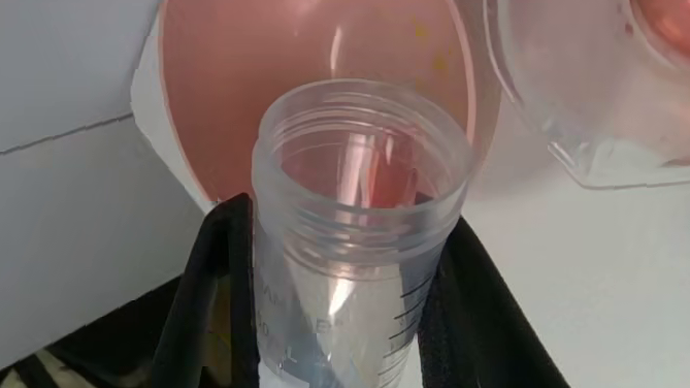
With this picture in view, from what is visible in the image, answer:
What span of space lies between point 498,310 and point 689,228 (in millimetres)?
197

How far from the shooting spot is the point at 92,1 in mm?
348

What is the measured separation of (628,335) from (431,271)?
21.4 centimetres

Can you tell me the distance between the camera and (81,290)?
2.179 feet

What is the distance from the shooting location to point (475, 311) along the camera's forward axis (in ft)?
0.33

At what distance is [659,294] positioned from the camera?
276 millimetres

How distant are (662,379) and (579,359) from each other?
3.4 centimetres

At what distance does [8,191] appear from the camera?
1.384 ft

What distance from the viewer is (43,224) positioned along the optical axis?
1.617 ft

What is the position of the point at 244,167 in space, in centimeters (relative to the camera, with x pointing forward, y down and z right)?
(31.3, -1.2, -4.8)

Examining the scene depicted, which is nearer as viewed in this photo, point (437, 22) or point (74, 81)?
point (437, 22)

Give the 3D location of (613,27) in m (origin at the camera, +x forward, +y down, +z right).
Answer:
(0.250, -0.059, 0.094)

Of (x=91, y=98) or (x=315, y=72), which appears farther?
(x=91, y=98)

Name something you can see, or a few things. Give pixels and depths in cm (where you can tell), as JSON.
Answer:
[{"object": "pink bowl", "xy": [243, 27], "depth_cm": 30.2}, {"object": "clear graduated tube", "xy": [340, 285]}]

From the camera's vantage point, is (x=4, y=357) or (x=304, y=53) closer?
(x=304, y=53)

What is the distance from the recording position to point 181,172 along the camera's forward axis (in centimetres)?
43.3

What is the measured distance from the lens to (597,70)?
264mm

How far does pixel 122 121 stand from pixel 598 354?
0.34 m
